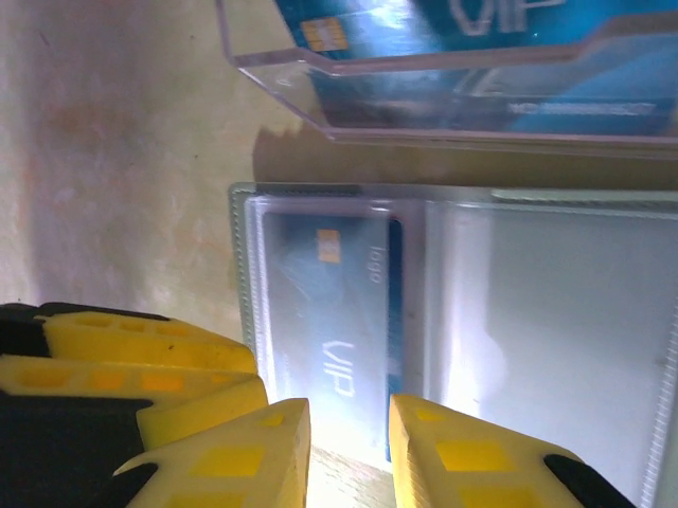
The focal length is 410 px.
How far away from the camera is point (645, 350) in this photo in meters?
0.10

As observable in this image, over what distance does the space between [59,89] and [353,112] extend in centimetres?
20.2

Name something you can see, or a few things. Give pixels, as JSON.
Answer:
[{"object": "clear plastic square", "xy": [456, 74]}]

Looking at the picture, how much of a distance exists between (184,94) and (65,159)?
121 millimetres

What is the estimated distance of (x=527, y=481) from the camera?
58mm

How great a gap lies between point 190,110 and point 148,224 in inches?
2.69

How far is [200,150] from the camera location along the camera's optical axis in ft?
0.58

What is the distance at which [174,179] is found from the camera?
0.631ft

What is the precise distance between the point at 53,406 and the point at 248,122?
116 mm

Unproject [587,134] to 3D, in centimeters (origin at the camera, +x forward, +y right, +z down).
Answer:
(9.9, 6.0, -2.9)

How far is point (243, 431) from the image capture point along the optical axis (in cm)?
7.4

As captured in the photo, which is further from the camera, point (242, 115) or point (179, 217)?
point (179, 217)

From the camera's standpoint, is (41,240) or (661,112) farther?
(41,240)

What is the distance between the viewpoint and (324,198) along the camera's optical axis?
0.14 m

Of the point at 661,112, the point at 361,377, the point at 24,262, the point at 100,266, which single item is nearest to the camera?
the point at 661,112

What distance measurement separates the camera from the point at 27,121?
26.1 cm

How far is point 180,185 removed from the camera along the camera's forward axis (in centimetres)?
19.1

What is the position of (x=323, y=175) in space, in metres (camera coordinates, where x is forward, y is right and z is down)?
(0.146, -0.006, -0.028)
